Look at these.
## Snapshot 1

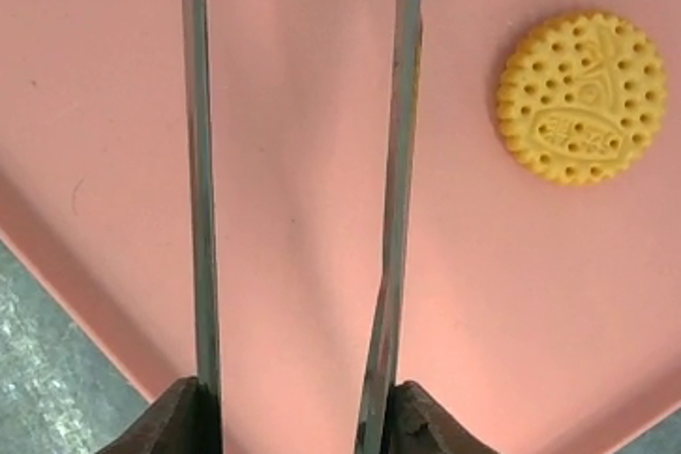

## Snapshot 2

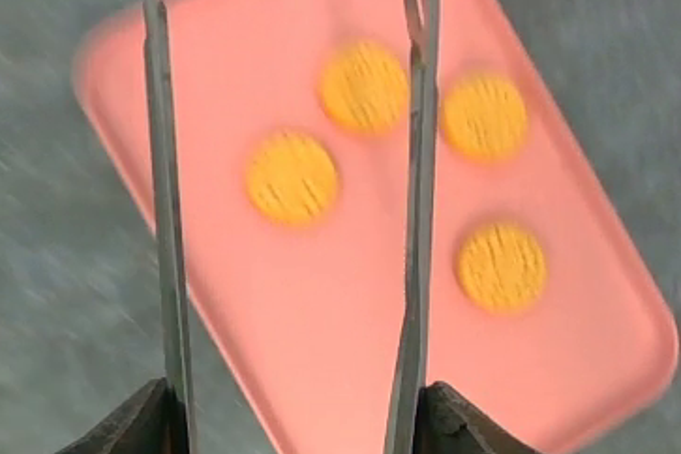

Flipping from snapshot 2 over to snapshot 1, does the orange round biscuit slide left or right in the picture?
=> right
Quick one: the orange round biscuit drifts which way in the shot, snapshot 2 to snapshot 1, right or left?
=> right
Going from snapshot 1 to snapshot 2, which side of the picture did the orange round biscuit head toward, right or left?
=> left
